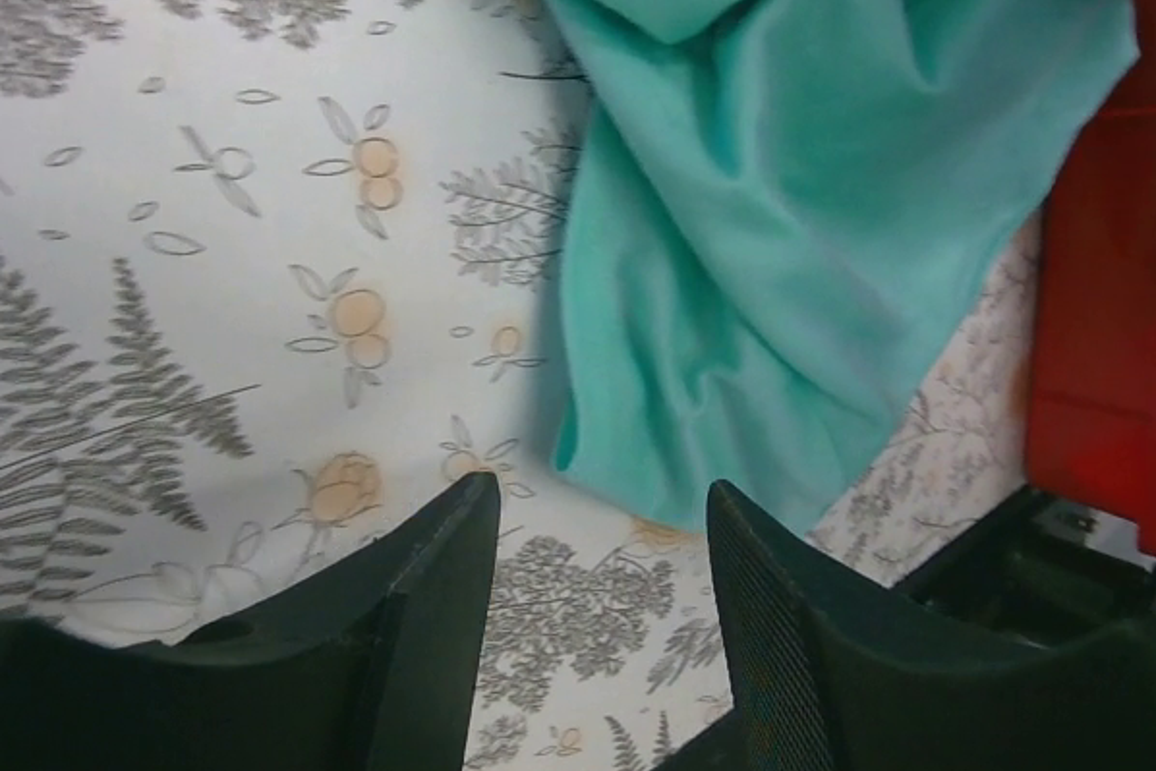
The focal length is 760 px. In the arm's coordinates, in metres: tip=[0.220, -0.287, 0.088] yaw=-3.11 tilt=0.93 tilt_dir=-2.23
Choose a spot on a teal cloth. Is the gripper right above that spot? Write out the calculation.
Teal cloth: at (839, 113)
Going straight down, the gripper lands at: (432, 428)
Offset right in the image ≈ 0.102 m
Offset up in the image ≈ 0.084 m
Image right, in the arm's axes = (cos(yaw), sin(yaw)) = (cos(-3.11), sin(-3.11)) = (-1.000, -0.032)
Image up, in the arm's axes = (-sin(yaw), cos(yaw)) = (0.032, -1.000)
Move = offset right × image right + offset up × image up = 0.102 × (-1.000, -0.032) + 0.084 × (0.032, -1.000) = (-0.099, -0.087) m
Goal = tip + move = (0.220, -0.287) + (-0.099, -0.087) = (0.121, -0.374) m
Distance to move = √((-0.099)² + (-0.087)²) = 0.132 m
Lined up (within 0.02 m)? 0.132 ≥ 0.02, so no
